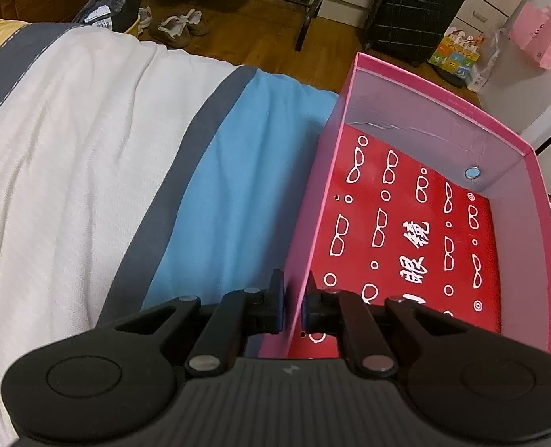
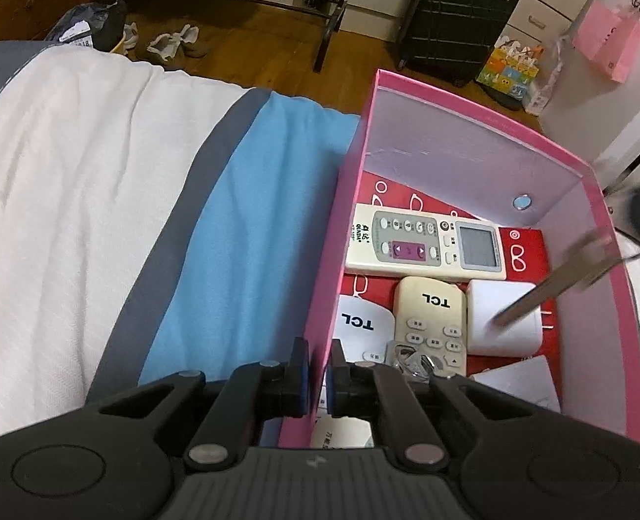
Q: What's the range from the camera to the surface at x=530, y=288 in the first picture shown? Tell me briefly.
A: Close to 17.2 centimetres.
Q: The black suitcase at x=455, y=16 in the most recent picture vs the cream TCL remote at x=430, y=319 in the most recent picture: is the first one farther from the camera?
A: yes
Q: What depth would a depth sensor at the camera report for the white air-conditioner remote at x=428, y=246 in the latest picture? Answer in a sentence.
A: Its depth is about 26.2 centimetres.
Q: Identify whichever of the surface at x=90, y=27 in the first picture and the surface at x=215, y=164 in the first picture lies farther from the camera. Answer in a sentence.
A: The farther one is the surface at x=90, y=27 in the first picture.
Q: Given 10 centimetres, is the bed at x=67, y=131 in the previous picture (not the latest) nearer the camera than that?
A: no
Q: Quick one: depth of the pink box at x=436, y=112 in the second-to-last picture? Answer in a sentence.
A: I'd estimate 20.9 centimetres.
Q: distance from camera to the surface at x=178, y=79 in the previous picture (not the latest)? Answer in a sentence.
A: That's 29.4 centimetres.
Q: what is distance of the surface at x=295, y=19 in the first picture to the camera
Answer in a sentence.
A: The surface at x=295, y=19 in the first picture sits about 116.2 centimetres away.
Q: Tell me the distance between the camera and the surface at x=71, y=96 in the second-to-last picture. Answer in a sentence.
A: The camera is 25.2 centimetres from the surface at x=71, y=96 in the second-to-last picture.
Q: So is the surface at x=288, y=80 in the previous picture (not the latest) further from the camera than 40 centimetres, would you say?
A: no
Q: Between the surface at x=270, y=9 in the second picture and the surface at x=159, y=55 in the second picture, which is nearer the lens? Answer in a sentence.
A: The nearer one is the surface at x=159, y=55 in the second picture.
